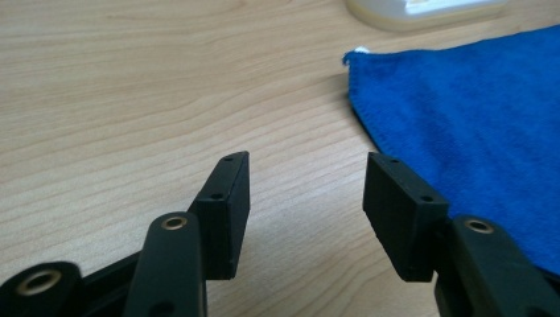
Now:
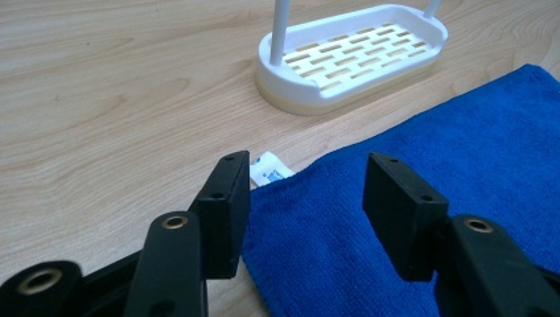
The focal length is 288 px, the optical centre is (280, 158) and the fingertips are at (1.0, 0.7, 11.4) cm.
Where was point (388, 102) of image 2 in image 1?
[460, 31]
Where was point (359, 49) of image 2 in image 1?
out of view
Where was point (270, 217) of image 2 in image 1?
[368, 80]
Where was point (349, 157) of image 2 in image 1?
[427, 57]
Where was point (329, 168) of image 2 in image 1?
[412, 60]
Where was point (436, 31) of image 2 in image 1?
out of view
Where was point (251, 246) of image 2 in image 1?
[355, 92]
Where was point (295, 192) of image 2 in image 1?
[386, 68]
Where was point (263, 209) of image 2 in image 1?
[363, 71]
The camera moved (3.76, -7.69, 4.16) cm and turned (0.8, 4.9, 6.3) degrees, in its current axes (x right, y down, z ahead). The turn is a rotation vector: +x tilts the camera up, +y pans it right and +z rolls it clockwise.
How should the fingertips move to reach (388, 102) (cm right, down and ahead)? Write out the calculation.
In image 1: (460, 31)
Lens distortion: small
Corrected for the turn = (460, 31) rotated by (-0.8, -4.9, -6.3) degrees = (413, 25)
Shift in y = 25 - 102 = -77 px
Pixels from centre = 25 - 158 = -133 px
Depth = (focal length * move down - pixels from centre * move ahead) / shift = (288 * (-7.69) - (-133) * 4.16) / (-77) = (-2214.72 - (-553.28)) / (-77) = -1661.44 / (-77) = 21.6 cm
Right of the camera = (x - centre x) * depth / focal length = (388 - 280) * 21.6 / 288 = 8.1 cm
Down from the camera = (y - centre y) * depth / focal length = (102 - 158) * 21.6 / 288 = -4.2 cm
Offset = (right, down, depth) - fingertips = (8.1, -4.2, 21.6) - (1.0, 0.7, 11.4) = (7.1, -4.9, 10.2) cm
Is that point where the fingertips would close? no
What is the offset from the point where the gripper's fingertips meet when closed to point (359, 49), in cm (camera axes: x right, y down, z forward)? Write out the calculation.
In image 1: out of view, so can't triangulate
Depth by eye ~ 22.5 cm
Right of the camera ~ 6.3 cm
Down from the camera ~ -8.6 cm
Offset = (right, down, depth) - fingertips = (6.3, -8.6, 22.5) - (1.0, 0.7, 11.4) = (5.3, -9.3, 11.1) cm
Is that point where the fingertips would close? no
